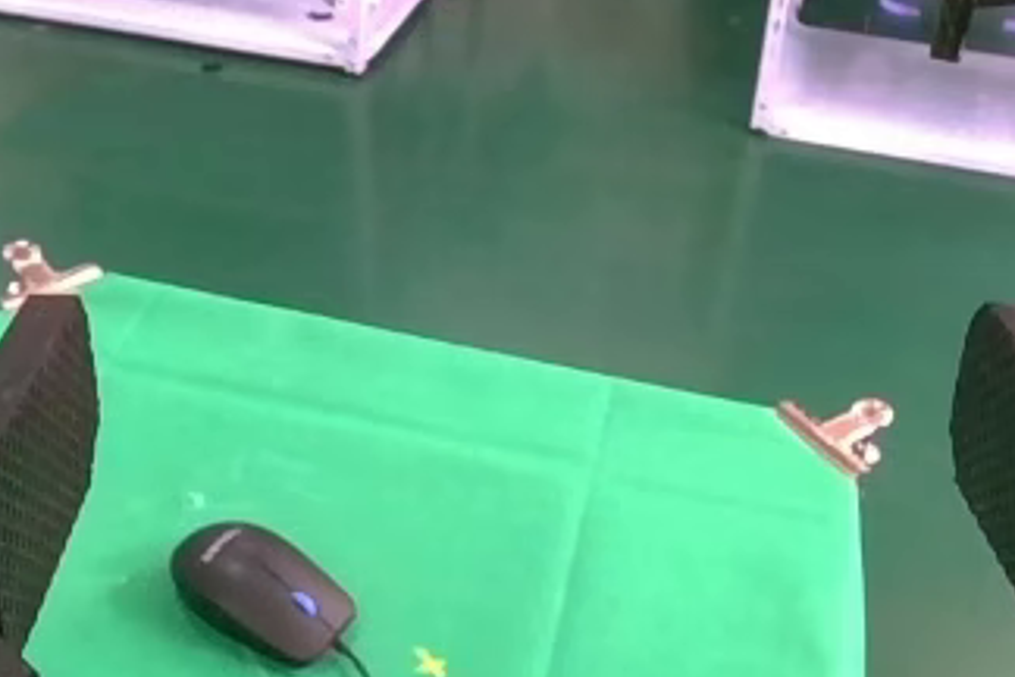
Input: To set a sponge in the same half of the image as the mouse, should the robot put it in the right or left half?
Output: left
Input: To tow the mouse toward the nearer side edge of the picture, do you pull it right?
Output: no
